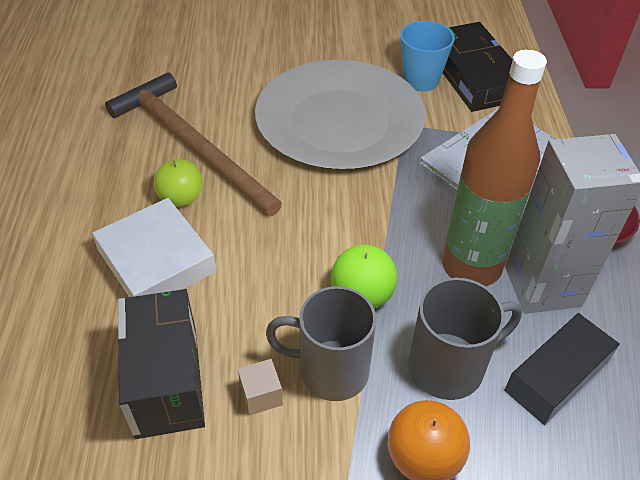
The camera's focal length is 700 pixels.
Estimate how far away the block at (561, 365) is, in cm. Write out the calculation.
Physical span: about 12.3 cm
Endpoints: (522, 405), (599, 328)
Span in pixels = sqrt((599 - 522)^2 + (405 - 328)^2) = 109 px
Distance = focal length * physical span / span in pixels = 700 * 12.3 / 109 = 79.0 cm
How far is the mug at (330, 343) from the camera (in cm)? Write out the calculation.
Physical span: about 10.3 cm
Endpoints: (301, 369), (373, 307)
Span in pixels = sqrt((373 - 301)^2 + (369 - 307)^2) = 95 px
Distance = focal length * physical span / span in pixels = 700 * 10.3 / 95 = 75.9 cm
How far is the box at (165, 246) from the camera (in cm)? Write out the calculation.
Physical span: about 10.8 cm
Endpoints: (114, 272), (195, 232)
Span in pixels = sqrt((195 - 114)^2 + (272 - 232)^2) = 90 px
Distance = focal length * physical span / span in pixels = 700 * 10.8 / 90 = 84.0 cm
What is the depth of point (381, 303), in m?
0.795
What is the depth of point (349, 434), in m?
0.723
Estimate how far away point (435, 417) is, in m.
0.657
